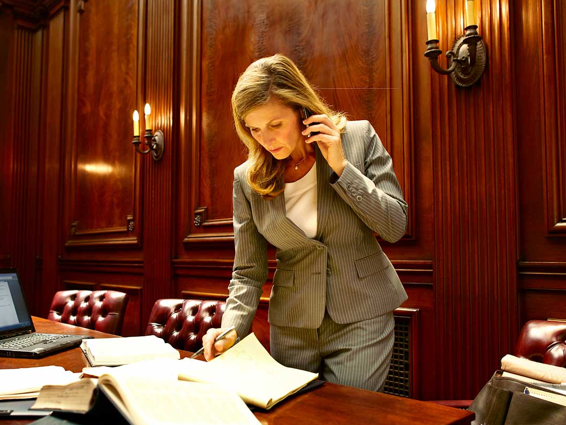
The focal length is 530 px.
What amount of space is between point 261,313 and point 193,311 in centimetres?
93

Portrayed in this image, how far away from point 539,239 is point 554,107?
499mm

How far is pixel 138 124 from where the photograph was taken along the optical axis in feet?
13.2

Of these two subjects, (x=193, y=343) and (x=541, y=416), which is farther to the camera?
(x=193, y=343)

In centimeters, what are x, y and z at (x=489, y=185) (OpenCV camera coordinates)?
(83, -11, 219)

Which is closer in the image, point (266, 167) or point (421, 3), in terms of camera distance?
point (266, 167)

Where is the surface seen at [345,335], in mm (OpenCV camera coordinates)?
(164, 327, 1405)

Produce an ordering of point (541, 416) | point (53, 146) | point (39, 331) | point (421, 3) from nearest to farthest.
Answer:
point (541, 416) → point (39, 331) → point (421, 3) → point (53, 146)

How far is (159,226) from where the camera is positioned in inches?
150

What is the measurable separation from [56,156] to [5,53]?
4.75ft

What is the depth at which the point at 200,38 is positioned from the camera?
12.3 ft

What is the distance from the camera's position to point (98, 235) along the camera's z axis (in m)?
4.54

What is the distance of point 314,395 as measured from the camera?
1084 millimetres

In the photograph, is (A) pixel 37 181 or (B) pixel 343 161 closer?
(B) pixel 343 161

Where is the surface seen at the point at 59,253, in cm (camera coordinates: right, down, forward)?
(-219, 40, 502)

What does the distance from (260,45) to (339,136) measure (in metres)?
2.15

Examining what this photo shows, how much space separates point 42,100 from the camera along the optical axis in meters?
5.55

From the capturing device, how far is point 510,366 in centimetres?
149

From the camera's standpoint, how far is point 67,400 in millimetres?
749

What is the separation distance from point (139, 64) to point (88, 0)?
1.43m

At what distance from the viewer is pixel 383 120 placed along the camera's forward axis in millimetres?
2611

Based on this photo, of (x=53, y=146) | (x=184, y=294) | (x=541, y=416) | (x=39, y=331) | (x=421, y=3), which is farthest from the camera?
(x=53, y=146)

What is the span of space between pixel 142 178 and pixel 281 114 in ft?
9.27
